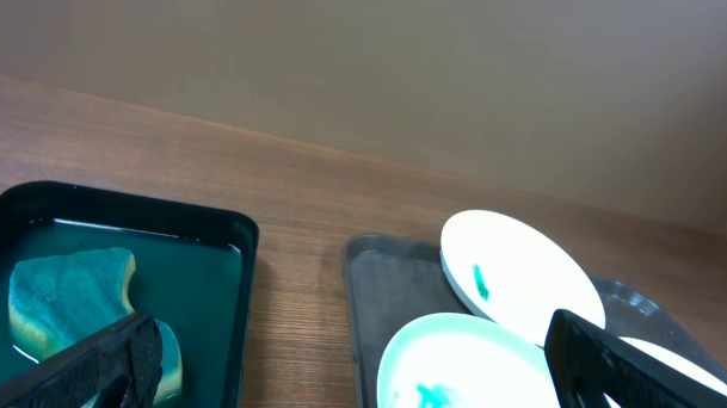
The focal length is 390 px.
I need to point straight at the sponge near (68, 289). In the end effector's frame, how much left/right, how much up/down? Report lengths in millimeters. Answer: It's 174 mm left and 84 mm down.
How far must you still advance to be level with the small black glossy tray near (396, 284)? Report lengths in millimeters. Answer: 234 mm or so.
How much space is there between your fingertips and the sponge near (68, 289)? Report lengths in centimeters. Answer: Approximately 22.5 cm.
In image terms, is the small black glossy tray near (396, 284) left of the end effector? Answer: No
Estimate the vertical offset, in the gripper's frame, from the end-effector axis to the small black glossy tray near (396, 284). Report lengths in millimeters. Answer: Move 176 mm down.
